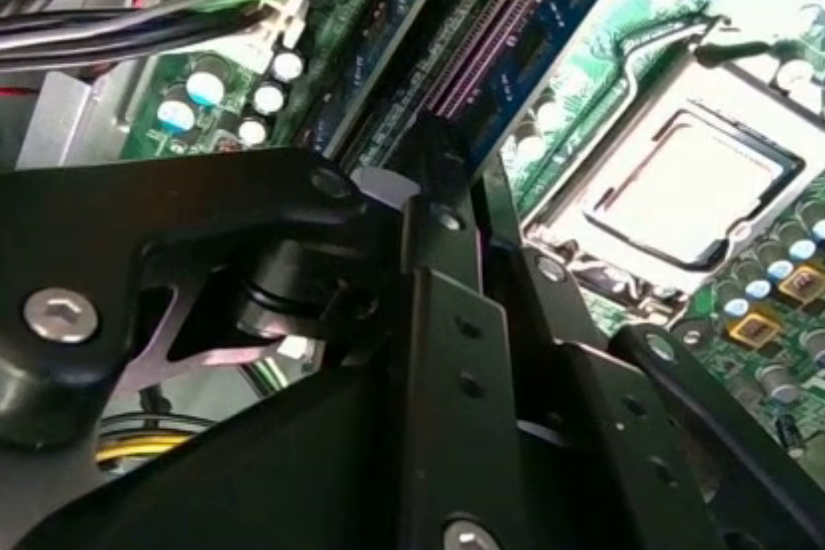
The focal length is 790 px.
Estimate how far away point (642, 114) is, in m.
0.17
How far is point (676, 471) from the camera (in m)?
0.09
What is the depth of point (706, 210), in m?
0.18
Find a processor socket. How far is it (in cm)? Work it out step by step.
Pixel: (712, 152)
Edges: (606, 264), (774, 90)
Size in the image = √((774 − 606)² + (264 − 90)²) = 242 px
True size ≈ 5.5 cm
Distance from the camera = focal length × true size ÷ size in the image = 790 × 5.5 ÷ 242 = 18.0 cm
